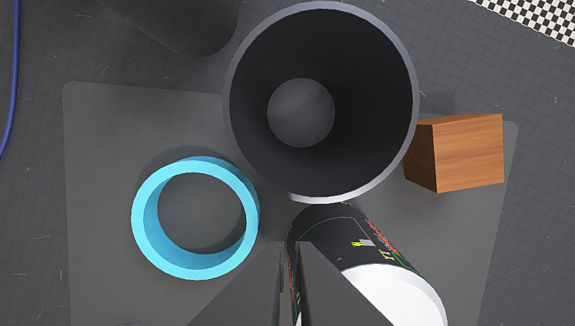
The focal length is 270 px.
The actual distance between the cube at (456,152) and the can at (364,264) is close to 108 millimetres.
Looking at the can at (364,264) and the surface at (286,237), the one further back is the surface at (286,237).
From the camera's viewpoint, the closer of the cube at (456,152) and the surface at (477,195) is the cube at (456,152).
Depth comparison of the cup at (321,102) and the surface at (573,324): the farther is the surface at (573,324).
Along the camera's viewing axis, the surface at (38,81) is 206 millimetres out.
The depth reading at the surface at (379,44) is 121 millimetres.
